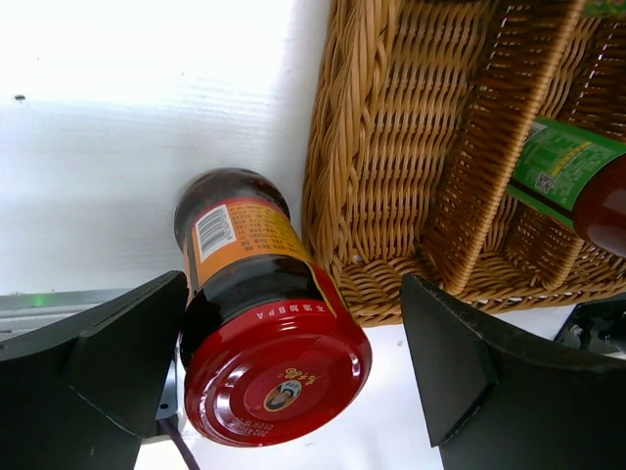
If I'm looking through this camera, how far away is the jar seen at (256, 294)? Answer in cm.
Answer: 12.3 centimetres
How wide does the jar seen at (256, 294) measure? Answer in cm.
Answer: 5.4 centimetres
